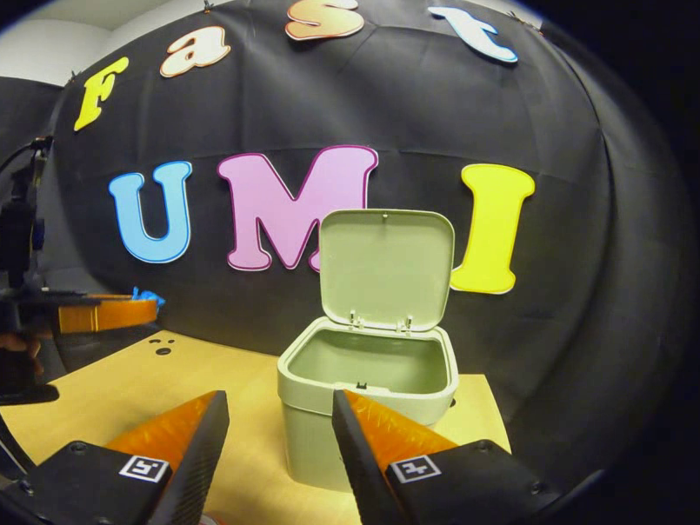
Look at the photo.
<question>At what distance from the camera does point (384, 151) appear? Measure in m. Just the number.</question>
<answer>0.484</answer>
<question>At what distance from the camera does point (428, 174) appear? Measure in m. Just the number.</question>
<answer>0.485</answer>
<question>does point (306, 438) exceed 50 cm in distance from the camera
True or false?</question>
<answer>False</answer>
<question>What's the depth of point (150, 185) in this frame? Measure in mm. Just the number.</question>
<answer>542</answer>
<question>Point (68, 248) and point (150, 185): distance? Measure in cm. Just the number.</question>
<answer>44.6</answer>
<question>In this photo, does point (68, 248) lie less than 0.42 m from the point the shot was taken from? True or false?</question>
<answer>False</answer>
